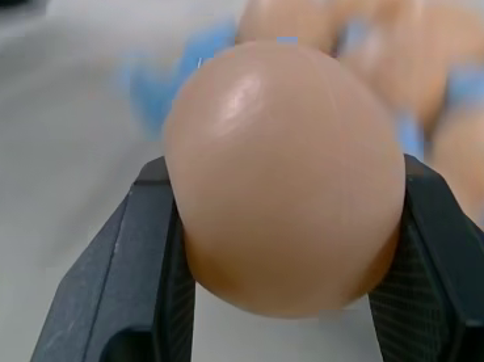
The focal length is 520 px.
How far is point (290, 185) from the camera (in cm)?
6.6
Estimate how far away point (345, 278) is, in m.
0.068
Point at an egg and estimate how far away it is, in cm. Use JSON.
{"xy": [286, 159], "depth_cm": 6.6}
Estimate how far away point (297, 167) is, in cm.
6.6
